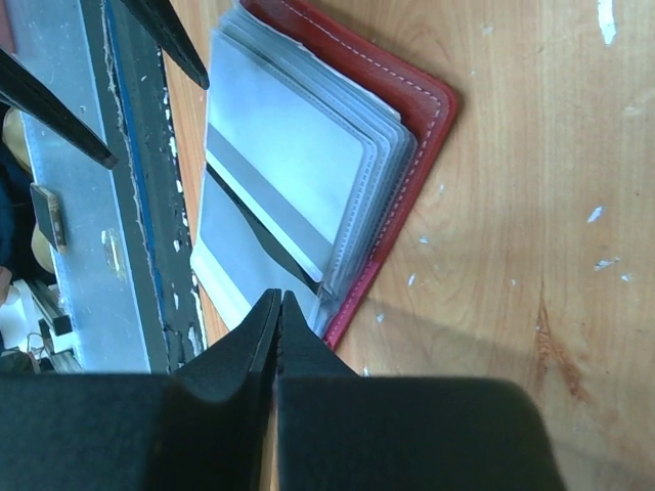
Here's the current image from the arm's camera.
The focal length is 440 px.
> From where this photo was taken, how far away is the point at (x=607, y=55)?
3.5 inches
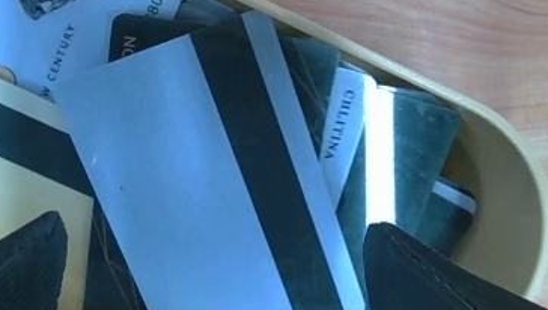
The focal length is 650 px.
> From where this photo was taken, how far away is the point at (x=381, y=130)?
6.4 inches
